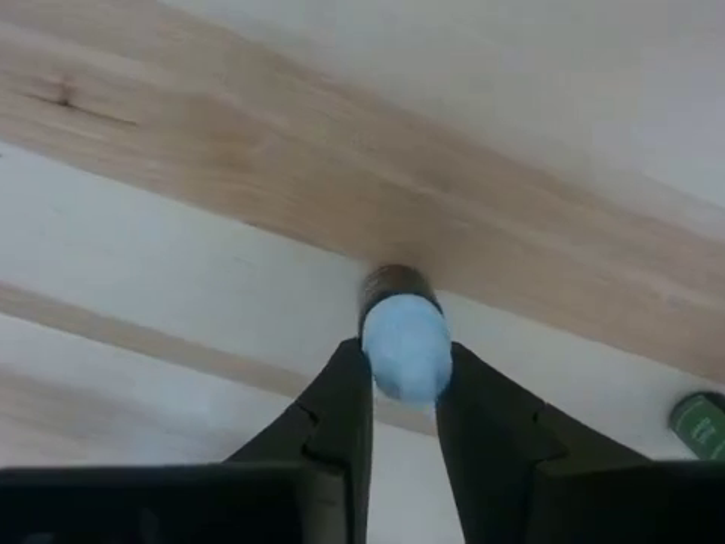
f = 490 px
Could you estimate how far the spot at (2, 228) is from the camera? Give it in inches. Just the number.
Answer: 4.7
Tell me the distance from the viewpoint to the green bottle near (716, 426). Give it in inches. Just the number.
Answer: 5.2
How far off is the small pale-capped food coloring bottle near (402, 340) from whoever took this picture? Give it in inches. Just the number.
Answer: 3.6
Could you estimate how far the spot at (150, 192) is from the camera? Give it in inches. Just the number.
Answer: 4.6
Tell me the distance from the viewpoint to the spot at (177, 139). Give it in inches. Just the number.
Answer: 4.4
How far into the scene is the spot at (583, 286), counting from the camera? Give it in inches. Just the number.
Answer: 5.1
